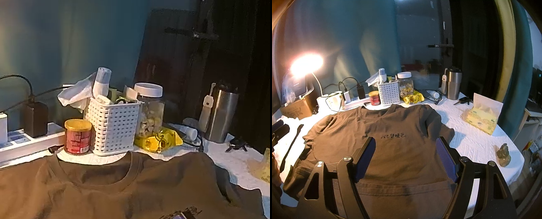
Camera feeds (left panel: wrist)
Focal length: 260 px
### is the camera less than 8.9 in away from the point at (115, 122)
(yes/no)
No

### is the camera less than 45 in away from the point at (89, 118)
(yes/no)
Yes

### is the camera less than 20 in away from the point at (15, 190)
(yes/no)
Yes

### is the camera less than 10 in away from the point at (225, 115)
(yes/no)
No

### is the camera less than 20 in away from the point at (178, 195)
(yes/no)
Yes

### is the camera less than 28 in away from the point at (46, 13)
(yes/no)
Yes

